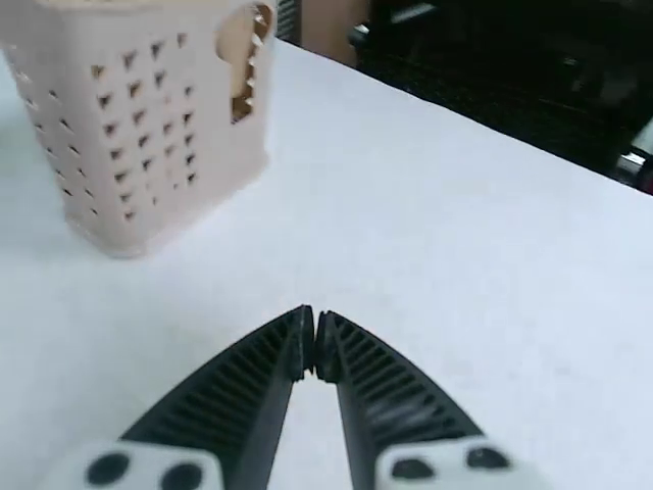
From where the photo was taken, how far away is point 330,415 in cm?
25.2

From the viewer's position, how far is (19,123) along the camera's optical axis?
1.251 feet

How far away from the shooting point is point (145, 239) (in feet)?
0.952

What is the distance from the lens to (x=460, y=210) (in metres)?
0.383

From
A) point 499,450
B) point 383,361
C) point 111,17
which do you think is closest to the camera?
point 499,450

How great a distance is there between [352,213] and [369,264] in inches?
2.05

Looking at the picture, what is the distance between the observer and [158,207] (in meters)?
0.284

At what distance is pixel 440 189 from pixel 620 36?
0.337 metres

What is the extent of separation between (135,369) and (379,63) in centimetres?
65.6

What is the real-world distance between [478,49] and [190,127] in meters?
0.521

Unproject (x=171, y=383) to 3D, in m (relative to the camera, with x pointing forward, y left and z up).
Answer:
(0.253, 0.090, -0.075)

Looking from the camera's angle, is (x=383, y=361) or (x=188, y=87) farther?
(x=188, y=87)

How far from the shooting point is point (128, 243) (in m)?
0.281

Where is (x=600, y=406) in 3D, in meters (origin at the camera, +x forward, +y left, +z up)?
(0.280, -0.160, -0.098)

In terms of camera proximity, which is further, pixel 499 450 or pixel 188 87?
pixel 188 87

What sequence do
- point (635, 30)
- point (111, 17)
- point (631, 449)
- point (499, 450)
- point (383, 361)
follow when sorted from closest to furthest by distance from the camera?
point (499, 450) < point (383, 361) < point (111, 17) < point (631, 449) < point (635, 30)

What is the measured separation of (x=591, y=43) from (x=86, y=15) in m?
0.576

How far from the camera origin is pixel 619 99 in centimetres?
58.2

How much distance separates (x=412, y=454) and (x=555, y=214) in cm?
36.9

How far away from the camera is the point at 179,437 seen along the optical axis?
3.29 inches

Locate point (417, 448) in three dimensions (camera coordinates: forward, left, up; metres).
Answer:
(0.080, -0.014, -0.035)

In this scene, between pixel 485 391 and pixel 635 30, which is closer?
pixel 485 391

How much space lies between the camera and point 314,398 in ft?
0.844
